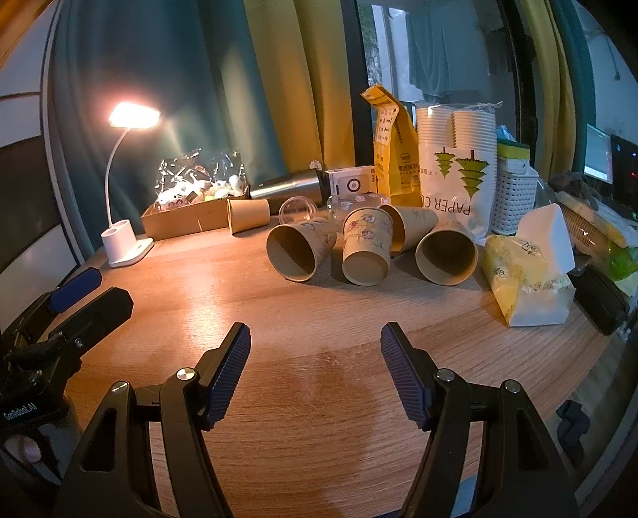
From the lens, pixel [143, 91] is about 36.7 cm away.
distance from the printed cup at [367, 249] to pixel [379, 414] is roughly 16.8 cm
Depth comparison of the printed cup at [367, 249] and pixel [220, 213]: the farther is pixel [220, 213].
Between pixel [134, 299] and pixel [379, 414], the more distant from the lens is pixel [134, 299].
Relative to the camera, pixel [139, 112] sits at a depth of 31.1 cm.
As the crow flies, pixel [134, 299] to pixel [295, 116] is 47.3 cm.
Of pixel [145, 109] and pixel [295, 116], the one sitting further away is pixel [295, 116].
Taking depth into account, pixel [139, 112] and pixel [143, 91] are 15.4 cm apart.
